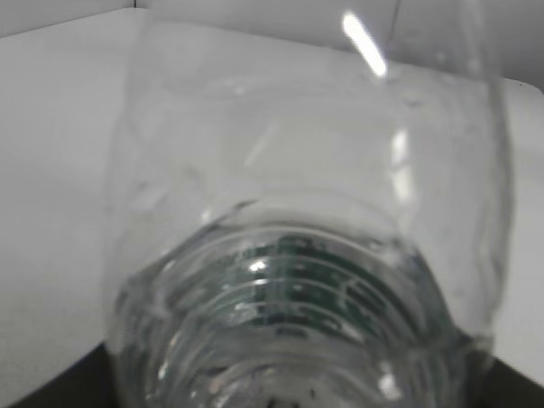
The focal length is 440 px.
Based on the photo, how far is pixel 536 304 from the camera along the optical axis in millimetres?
218

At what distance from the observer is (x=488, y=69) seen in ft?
1.832

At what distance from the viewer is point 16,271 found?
0.650 ft

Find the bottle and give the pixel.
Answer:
(300, 254)

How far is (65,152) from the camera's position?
0.942 feet

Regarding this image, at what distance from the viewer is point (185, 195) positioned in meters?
0.263

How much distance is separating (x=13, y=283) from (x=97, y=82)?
0.250 m

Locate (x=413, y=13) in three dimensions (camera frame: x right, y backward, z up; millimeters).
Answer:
(184, -569, 248)

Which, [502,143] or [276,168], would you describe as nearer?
[276,168]

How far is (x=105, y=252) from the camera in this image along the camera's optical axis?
0.704 ft

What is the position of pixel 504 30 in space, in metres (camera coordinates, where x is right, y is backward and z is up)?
(0.295, -0.557, 0.220)

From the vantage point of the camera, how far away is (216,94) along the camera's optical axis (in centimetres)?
39.1

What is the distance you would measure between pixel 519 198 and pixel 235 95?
0.786 ft

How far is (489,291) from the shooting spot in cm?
22.1

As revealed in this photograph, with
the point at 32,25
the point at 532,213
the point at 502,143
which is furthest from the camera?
the point at 32,25

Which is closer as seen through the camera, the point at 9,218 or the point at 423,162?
the point at 9,218

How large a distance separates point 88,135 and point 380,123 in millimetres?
234

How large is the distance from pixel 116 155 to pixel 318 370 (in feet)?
0.806
